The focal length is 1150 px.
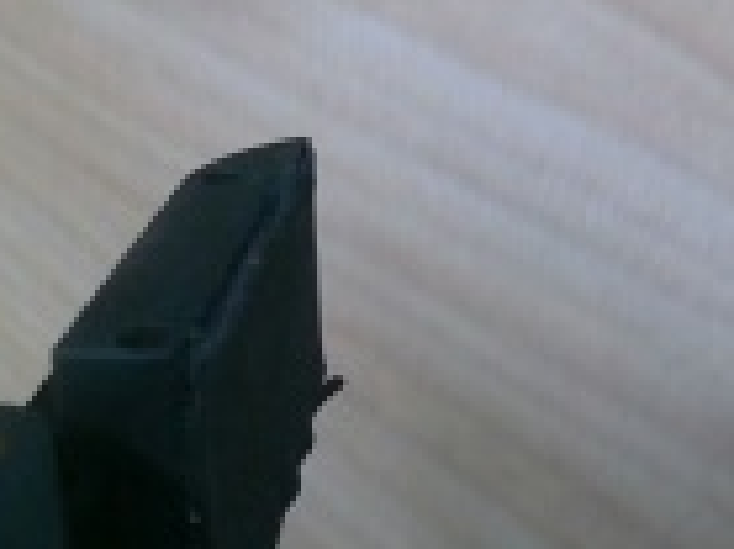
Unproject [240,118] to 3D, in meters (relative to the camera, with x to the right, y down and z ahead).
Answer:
(-0.016, -0.020, 0.148)

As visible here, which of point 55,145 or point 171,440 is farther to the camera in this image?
point 55,145

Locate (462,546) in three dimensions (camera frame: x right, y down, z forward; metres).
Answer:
(0.010, 0.028, 0.124)

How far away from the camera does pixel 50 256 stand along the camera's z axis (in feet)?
0.472

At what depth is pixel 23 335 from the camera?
0.460 ft

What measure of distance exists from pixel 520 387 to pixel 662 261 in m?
0.023

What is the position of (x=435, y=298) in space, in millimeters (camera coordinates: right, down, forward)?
(8, 3, 135)

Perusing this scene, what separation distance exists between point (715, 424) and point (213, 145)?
7.0 centimetres

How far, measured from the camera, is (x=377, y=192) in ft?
0.464

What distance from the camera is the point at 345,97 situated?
148 mm

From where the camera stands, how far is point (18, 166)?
0.490 feet

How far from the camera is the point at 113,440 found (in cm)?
6.9

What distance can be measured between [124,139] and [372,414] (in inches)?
1.91

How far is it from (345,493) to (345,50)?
5.7 cm

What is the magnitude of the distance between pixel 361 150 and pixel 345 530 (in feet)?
0.151

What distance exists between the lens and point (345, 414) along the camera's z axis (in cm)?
13.1

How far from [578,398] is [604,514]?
1.3 centimetres

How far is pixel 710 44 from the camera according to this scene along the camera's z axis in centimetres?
14.4

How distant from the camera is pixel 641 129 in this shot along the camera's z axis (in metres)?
0.141
